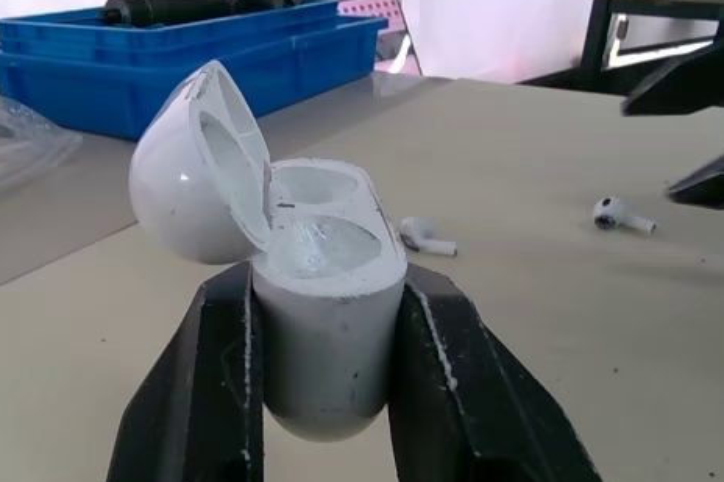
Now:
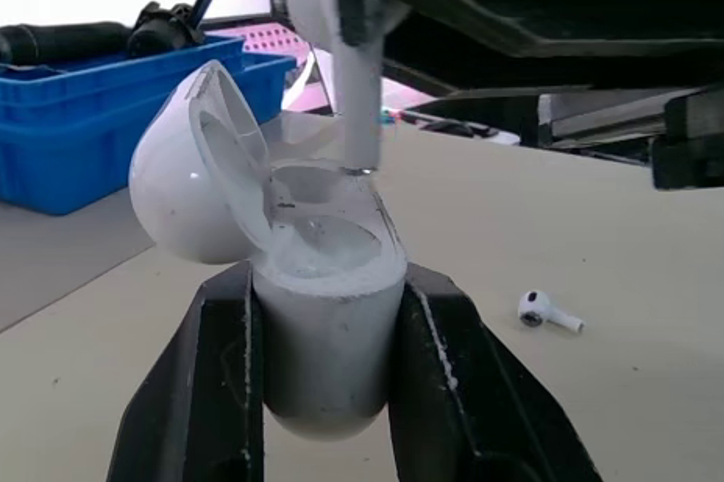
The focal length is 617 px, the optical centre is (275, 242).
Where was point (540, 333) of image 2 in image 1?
[613, 234]
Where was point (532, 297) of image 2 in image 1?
[606, 202]
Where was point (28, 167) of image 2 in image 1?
[150, 104]
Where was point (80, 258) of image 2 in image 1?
hidden
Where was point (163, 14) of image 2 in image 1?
out of view
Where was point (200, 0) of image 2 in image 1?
out of view
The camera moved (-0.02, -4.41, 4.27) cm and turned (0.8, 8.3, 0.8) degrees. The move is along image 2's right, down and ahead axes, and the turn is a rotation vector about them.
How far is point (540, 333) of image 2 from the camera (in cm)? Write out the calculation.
Same point in image 1: (613, 234)
Lens distortion: small
Without the rotation = (613, 234) rotated by (-0.8, -8.3, -0.8) degrees = (505, 239)
Shift in y = 239 - 333 = -94 px
Pixels from centre = 239 - 242 = -3 px
Depth = (focal length · move down - pixels from centre · move ahead) / shift = (617 · (-4.41) - (-3) · 4.27) / (-94) = (-2720.97 - (-12.81)) / (-94) = -2708.16 / (-94) = 28.8 cm
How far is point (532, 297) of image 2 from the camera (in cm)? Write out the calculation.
Same point in image 1: (606, 202)
Lens distortion: small
Without the rotation = (606, 202) rotated by (-0.8, -8.3, -0.8) degrees = (498, 209)
Shift in y = 209 - 297 = -88 px
Pixels from centre = 209 - 242 = -33 px
Depth = (focal length · move down - pixels from centre · move ahead) / shift = (617 · (-4.41) - (-33) · 4.27) / (-88) = (-2720.97 - (-140.91)) / (-88) = -2580.06 / (-88) = 29.3 cm
